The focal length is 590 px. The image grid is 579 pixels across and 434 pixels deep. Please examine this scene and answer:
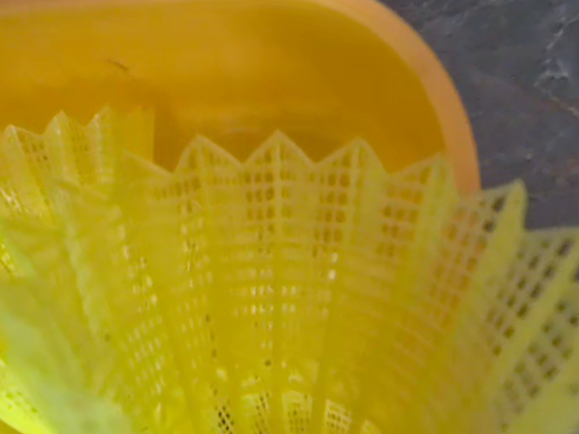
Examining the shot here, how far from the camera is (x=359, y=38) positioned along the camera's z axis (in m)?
0.133

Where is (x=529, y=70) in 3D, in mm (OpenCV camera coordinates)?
(75, -43, 187)

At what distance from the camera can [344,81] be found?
154 mm

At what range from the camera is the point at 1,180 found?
0.493ft

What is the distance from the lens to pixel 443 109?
0.403 feet

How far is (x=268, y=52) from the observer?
0.507 feet

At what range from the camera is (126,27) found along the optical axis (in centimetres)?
15.0

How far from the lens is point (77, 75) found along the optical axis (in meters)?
0.173

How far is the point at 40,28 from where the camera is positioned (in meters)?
0.152

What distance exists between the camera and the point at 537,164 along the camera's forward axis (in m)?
0.182
